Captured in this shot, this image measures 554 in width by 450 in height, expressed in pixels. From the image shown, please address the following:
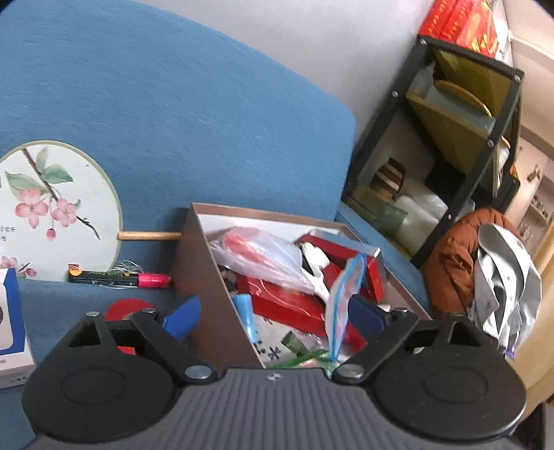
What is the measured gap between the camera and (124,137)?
230 mm

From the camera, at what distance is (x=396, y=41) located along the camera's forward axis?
17.61 inches

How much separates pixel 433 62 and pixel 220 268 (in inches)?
29.14

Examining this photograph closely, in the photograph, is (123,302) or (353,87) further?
(353,87)

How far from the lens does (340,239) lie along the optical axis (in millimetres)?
381

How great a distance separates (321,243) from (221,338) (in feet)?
0.747

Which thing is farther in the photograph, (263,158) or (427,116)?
(427,116)

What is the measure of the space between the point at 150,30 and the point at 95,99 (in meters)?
0.101

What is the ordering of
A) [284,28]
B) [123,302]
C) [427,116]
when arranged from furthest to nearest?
[427,116], [284,28], [123,302]

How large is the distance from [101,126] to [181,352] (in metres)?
0.254

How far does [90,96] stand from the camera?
0.187 meters

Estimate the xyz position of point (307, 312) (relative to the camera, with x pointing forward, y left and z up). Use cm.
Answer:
(23.9, -3.4, -7.5)

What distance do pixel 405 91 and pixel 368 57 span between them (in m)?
0.138

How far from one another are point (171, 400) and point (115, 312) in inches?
9.08

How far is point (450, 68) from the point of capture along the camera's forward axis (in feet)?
1.559

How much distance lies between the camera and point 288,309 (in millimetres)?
227

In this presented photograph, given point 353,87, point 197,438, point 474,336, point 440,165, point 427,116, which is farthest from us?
point 440,165

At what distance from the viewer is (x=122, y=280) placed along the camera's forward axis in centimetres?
27.5

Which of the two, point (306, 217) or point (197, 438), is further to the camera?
point (306, 217)

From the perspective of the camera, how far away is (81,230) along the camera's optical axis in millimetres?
233

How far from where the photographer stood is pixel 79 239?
0.235 meters

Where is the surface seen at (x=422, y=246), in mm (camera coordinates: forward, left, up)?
(462, -307, -26)

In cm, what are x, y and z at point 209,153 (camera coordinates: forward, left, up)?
(30.0, 7.8, 10.0)
